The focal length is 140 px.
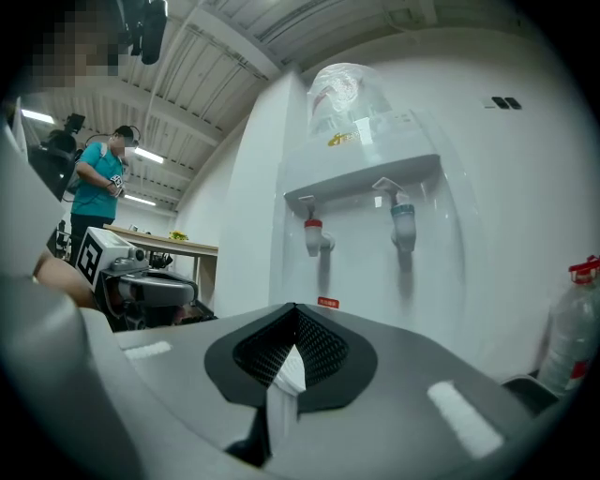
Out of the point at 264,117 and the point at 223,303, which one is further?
the point at 264,117

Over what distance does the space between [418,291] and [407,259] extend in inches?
1.67

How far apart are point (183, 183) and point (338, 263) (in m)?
5.228

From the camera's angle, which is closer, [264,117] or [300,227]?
[300,227]

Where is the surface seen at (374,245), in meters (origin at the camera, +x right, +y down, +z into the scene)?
(0.107, 0.012, 0.181)

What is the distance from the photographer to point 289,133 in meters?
0.705

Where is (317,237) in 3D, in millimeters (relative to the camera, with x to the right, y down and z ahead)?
(26, 1, 184)

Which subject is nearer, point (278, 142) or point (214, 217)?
point (278, 142)

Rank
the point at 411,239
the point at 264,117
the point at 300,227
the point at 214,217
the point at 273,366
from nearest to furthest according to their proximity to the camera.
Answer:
the point at 273,366 < the point at 411,239 < the point at 300,227 < the point at 264,117 < the point at 214,217

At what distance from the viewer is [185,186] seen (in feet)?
12.106

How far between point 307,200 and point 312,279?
0.130 meters

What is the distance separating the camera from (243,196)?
0.758 m

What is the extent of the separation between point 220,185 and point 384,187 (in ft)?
6.904

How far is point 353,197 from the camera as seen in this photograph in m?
0.209

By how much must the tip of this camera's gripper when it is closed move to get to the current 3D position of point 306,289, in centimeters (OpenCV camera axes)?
(2.2, 3.7, 12.5)

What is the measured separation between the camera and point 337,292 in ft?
0.651

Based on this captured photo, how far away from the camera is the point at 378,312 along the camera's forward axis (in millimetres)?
159

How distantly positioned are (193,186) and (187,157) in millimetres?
741

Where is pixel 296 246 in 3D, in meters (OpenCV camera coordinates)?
(-0.001, 0.017, 0.250)

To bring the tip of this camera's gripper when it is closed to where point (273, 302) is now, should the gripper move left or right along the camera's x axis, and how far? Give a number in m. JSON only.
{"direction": "left", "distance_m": 0.036}

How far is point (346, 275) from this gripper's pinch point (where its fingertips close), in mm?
120

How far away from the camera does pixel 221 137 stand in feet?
7.109

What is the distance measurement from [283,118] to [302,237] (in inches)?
33.95

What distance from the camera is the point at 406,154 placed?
5.43 inches

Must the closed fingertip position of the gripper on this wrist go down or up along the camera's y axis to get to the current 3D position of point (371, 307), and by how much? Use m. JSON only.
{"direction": "down", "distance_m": 0.043}

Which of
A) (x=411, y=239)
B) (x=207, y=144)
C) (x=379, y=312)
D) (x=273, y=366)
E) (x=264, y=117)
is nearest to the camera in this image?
(x=273, y=366)

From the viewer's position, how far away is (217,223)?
5.093 ft
